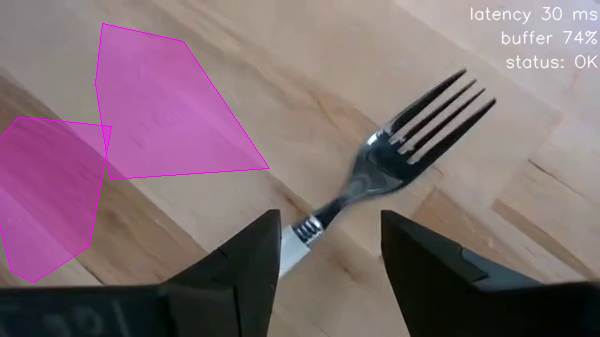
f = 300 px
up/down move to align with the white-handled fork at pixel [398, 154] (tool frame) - 0.7 inches up
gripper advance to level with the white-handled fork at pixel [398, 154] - 0.9 inches
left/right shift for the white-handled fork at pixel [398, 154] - 1.1 inches right
